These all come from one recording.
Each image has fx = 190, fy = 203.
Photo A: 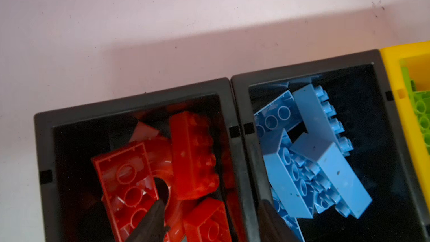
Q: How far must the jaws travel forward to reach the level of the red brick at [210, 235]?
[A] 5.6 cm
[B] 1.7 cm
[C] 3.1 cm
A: [C]
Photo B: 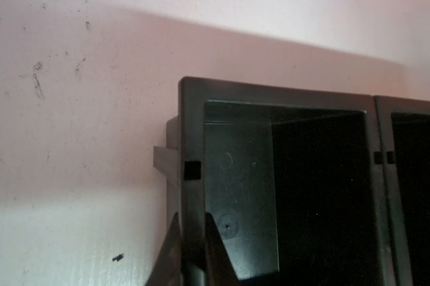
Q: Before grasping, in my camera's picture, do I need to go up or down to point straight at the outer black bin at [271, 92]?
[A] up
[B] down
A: [A]
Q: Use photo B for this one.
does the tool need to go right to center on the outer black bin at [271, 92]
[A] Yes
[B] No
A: [A]
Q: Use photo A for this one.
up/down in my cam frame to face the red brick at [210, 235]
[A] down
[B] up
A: [A]
